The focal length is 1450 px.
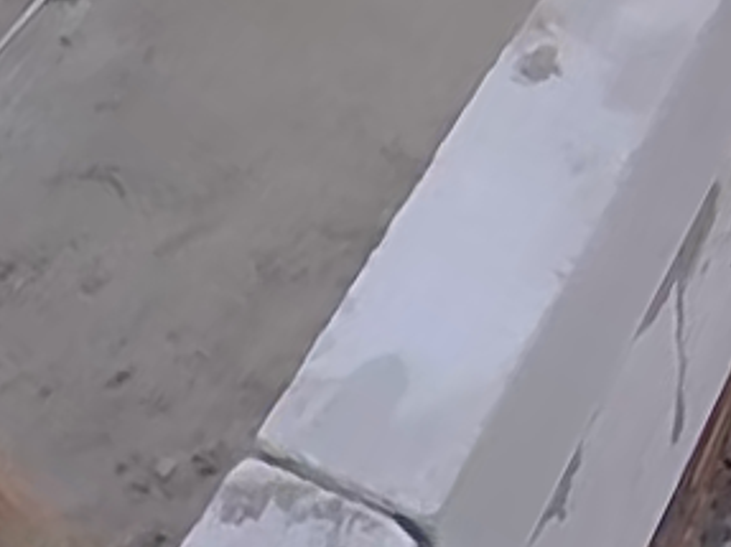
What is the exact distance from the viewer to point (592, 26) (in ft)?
2.68

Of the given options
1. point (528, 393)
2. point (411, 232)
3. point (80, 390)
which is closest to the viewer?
point (411, 232)

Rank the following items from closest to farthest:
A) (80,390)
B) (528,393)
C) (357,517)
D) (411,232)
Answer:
(357,517)
(411,232)
(528,393)
(80,390)

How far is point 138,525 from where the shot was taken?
159.5 cm

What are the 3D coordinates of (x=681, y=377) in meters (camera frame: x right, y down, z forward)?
(0.251, 0.084, 1.141)

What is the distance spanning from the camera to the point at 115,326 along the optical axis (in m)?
1.77

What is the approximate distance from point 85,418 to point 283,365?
0.25m

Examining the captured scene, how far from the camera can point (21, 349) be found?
1798mm

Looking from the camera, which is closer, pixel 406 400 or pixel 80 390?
pixel 406 400

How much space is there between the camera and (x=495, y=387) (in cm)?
69.6

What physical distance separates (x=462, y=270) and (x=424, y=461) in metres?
0.11

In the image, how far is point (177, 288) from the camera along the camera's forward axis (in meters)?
1.76

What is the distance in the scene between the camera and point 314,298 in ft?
5.68

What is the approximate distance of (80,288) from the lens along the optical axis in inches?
70.04

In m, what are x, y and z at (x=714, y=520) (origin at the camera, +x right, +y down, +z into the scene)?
(0.356, 0.253, 1.463)

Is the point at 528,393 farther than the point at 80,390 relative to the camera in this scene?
No

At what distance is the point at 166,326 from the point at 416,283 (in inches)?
41.40

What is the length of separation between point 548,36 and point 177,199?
3.246 ft

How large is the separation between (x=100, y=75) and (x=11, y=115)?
0.12 metres

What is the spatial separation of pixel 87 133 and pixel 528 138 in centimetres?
124.3

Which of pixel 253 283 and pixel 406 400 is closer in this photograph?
pixel 406 400

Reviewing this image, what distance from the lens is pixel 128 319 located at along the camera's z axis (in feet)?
5.79

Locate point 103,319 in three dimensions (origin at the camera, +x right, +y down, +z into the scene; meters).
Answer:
(-0.305, 0.053, 1.773)
